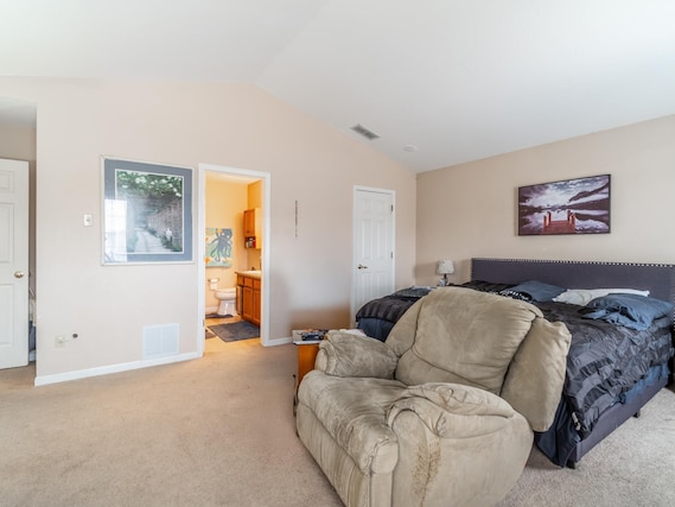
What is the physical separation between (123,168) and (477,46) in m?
3.49

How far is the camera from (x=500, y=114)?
382 centimetres

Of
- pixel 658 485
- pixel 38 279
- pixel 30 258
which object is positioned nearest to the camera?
pixel 658 485

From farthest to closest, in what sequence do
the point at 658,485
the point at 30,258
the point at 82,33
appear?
1. the point at 30,258
2. the point at 82,33
3. the point at 658,485

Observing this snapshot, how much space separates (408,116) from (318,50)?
1366 mm

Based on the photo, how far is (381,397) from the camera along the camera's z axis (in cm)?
190

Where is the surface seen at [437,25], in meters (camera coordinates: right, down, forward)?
(0.81, -1.83, 2.82)

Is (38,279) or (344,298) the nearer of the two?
(38,279)

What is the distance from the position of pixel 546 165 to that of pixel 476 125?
1015 mm

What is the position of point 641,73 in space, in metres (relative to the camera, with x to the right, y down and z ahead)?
(2.52, -1.49, 2.87)

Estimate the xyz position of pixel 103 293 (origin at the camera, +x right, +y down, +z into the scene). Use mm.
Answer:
(-2298, 398, 3494)

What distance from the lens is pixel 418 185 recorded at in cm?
591

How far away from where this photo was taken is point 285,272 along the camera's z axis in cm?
461

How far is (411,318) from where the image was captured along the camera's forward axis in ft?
8.15

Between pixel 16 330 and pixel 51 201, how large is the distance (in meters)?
1.50

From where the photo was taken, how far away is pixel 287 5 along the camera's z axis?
2.78 meters

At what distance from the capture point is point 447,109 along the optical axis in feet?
12.8

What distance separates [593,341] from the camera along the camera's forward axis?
223 cm

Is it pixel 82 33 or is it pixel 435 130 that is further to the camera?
pixel 435 130

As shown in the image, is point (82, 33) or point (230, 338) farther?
point (230, 338)

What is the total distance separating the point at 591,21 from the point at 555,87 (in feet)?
2.54

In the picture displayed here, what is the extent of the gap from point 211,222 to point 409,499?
5906 mm

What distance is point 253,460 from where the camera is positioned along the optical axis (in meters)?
2.10
